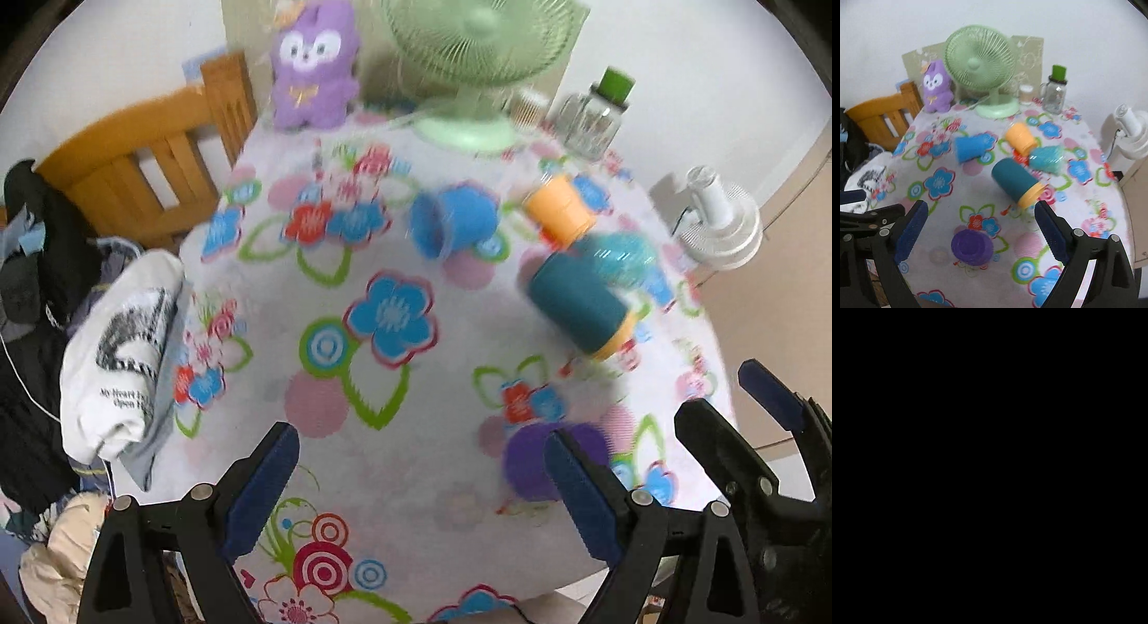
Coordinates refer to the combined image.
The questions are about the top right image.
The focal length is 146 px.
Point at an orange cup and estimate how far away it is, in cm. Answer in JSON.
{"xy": [1020, 137], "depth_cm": 35.2}
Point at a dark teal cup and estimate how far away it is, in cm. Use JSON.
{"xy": [1015, 184], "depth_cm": 27.4}
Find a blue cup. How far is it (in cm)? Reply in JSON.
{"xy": [973, 146], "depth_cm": 35.4}
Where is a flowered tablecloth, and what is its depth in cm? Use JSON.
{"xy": [958, 194], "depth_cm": 33.0}
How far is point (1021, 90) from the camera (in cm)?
50.2
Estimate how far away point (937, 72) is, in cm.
47.9
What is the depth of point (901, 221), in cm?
8.0
